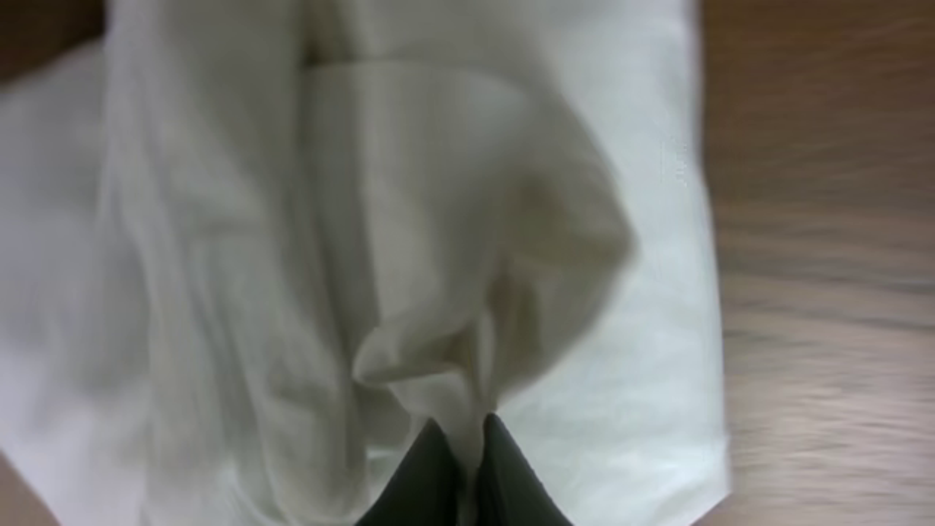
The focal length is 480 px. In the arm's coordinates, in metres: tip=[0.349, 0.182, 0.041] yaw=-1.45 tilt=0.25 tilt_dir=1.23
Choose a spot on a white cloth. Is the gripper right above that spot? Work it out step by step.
White cloth: at (342, 249)
Going straight down, the gripper lands at: (496, 342)
Offset right in the image ≈ -0.047 m
Offset up in the image ≈ 0.023 m
Image right, in the arm's axes = (cos(yaw), sin(yaw)) = (cos(-1.45), sin(-1.45)) = (0.121, -0.993)
Image up, in the arm's axes = (-sin(yaw), cos(yaw)) = (0.993, 0.121)
Move = offset right × image right + offset up × image up = -0.047 × (0.121, -0.993) + 0.023 × (0.993, 0.121) = (0.017, 0.049) m
Goal = tip + move = (0.349, 0.182) + (0.017, 0.049) = (0.366, 0.231) m
Length of the move = √(0.017² + 0.049²) = 0.052 m
Lined up (within 0.02 m)? 0.052 ≥ 0.02, so no
